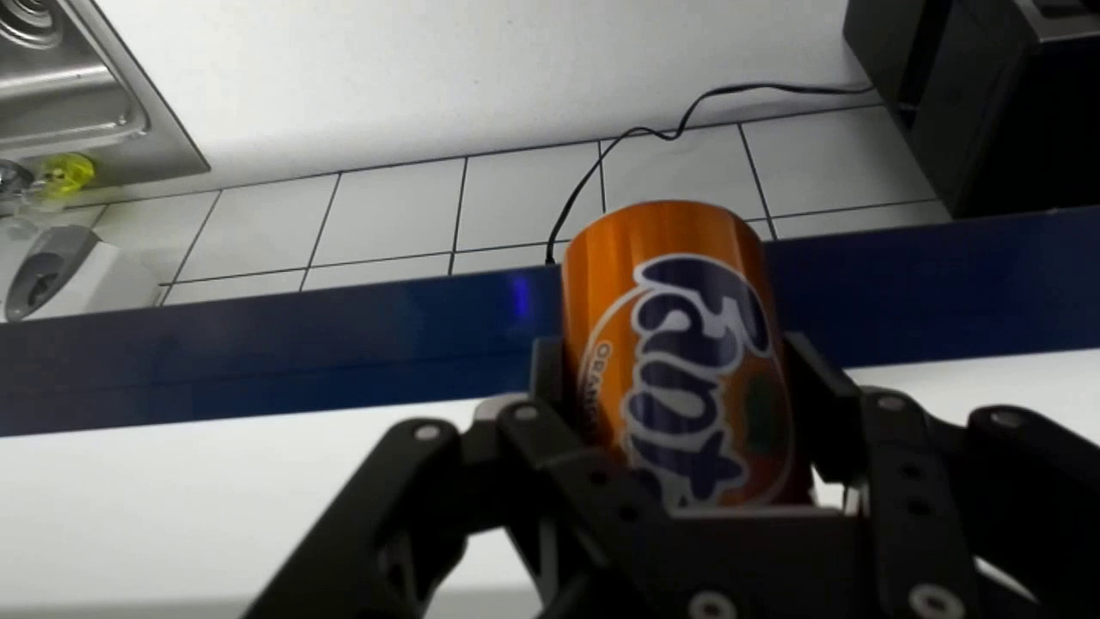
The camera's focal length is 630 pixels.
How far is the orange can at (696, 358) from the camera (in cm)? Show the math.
Physical size ~ 4.9 cm
Endpoints: (574, 384), (781, 341)
Apparent size = sqrt((781 - 574)**2 + (384 - 341)**2) = 211 px
Distance from the camera = focal length * physical size / apparent size = 630 * 4.9 / 211 = 14.6 cm
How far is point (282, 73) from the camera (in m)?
0.849
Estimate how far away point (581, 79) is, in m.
0.857
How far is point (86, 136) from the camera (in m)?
0.927
